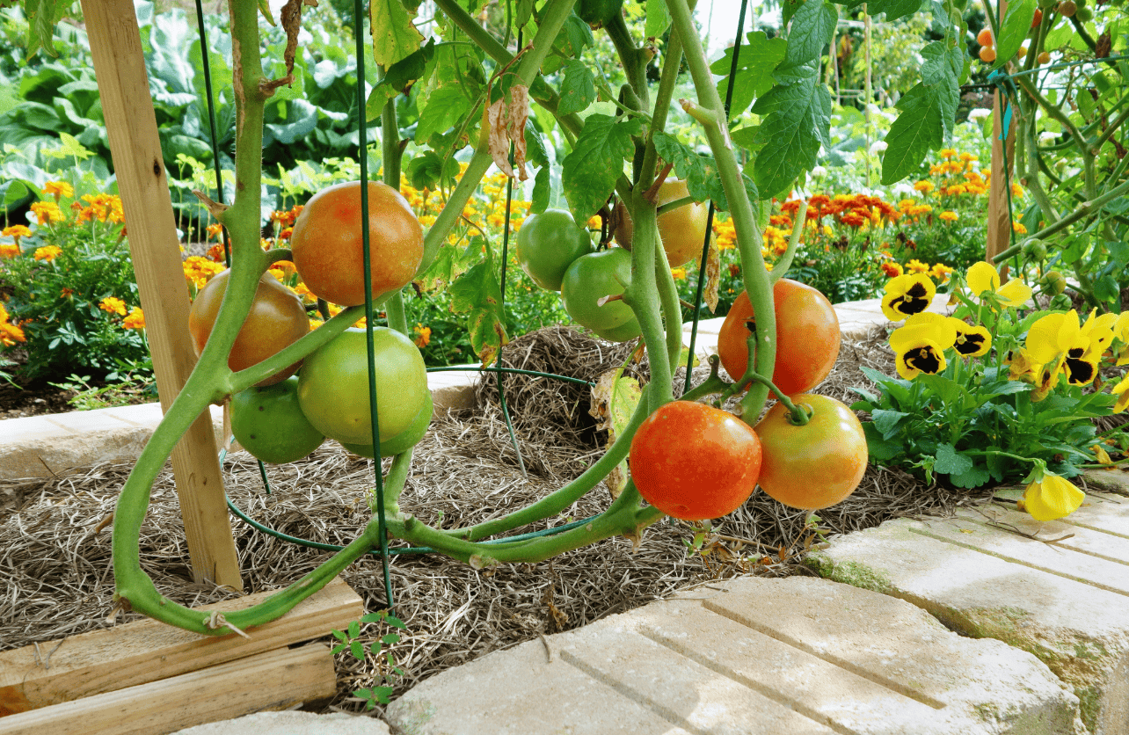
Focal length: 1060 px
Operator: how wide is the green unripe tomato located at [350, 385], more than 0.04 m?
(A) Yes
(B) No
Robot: A
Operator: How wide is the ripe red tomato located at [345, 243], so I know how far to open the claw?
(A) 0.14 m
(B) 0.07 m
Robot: B
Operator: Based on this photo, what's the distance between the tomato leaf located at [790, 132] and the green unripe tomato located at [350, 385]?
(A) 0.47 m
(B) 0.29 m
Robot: B
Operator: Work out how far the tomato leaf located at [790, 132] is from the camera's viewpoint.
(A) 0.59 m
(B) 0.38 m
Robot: A
